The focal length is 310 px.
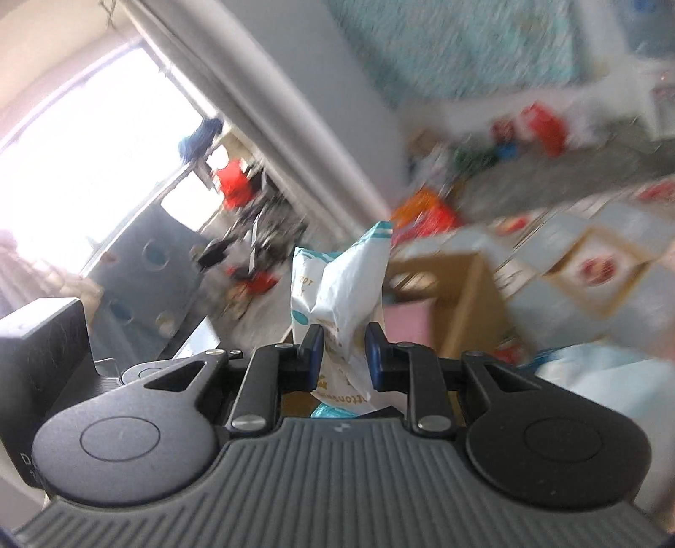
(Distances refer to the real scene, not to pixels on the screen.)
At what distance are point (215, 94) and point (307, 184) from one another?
804 millimetres

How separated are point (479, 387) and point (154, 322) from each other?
2.714 m

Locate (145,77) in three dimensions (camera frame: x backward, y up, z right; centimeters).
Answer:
(-221.7, 181.8, -191.8)

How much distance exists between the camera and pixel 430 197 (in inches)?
68.79

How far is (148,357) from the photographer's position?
216.3 centimetres

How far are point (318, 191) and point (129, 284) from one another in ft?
5.554

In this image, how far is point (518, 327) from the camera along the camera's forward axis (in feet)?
1.321

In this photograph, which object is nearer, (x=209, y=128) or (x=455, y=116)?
(x=455, y=116)

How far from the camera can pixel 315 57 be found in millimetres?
1558

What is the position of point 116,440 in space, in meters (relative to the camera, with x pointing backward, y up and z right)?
(-0.044, -0.035, -0.045)

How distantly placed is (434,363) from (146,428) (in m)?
0.075

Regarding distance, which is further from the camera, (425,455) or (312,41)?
(312,41)

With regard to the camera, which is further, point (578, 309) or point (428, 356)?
point (578, 309)

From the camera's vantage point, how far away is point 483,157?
5.679 ft

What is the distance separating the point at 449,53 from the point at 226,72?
1.249 meters

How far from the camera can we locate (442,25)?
1.250 metres

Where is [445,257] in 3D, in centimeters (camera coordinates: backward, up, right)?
(-44.1, 1.1, 14.9)

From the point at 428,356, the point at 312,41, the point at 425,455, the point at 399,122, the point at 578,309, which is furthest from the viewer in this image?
the point at 399,122

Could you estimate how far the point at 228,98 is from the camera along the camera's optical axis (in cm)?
158.0

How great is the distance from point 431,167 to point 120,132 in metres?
2.664

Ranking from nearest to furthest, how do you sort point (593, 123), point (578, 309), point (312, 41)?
1. point (578, 309)
2. point (593, 123)
3. point (312, 41)

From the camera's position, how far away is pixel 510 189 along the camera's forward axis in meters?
1.478

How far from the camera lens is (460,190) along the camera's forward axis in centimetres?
178.0
